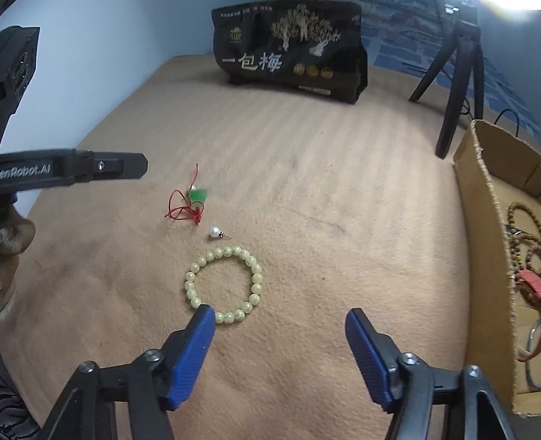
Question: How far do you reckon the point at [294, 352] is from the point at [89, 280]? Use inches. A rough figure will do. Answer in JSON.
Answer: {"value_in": 8}

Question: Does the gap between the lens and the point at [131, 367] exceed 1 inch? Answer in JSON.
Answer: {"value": true}

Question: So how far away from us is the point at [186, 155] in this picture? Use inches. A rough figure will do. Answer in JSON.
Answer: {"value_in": 10}

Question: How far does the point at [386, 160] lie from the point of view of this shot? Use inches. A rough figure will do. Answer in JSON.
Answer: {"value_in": 9}

